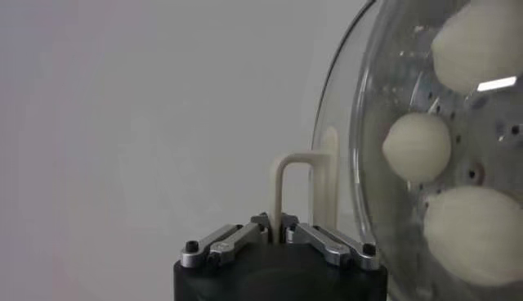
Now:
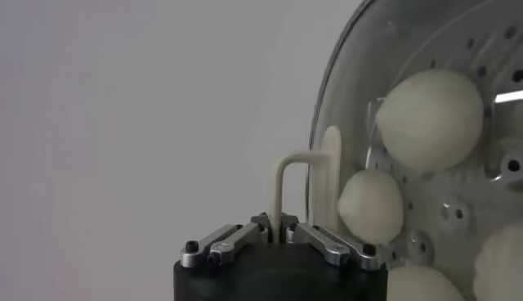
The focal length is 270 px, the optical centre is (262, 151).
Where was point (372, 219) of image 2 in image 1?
[420, 152]
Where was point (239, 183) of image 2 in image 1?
[273, 150]
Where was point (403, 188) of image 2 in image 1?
[450, 125]
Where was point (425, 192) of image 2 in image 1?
[475, 121]
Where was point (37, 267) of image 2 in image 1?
[84, 223]
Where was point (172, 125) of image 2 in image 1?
[211, 92]
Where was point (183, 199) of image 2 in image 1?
[220, 164]
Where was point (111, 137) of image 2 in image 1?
[155, 103]
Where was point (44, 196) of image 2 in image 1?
[93, 157]
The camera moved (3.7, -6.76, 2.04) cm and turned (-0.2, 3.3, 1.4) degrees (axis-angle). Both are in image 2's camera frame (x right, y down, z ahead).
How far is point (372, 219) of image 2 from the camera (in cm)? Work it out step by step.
Same point in image 1: (420, 152)
Lens distortion: small
Without the rotation = (420, 152) rotated by (0.2, -3.3, -1.4) degrees = (400, 147)
Disparity in y = 147 − 219 = -72 px
Pixels from centre = 147 − 151 = -4 px
Depth = (focal length × move down − pixels from centre × move ahead) / disparity = (270 × (-6.76) − (-4) × 2.04) / (-72) = (-1825.2 − (-8.16)) / (-72) = -1817.04 / (-72) = 25.2 cm
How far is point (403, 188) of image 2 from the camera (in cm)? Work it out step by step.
Same point in image 1: (450, 125)
Lens distortion: small
Without the rotation = (450, 125) rotated by (0.2, -3.3, -1.4) degrees = (427, 121)
Disparity in y = 121 − 188 = -67 px
Pixels from centre = 121 − 151 = -30 px
Depth = (focal length × move down − pixels from centre × move ahead) / disparity = (270 × (-6.76) − (-30) × 2.04) / (-67) = (-1825.2 − (-61.2)) / (-67) = -1764 / (-67) = 26.3 cm
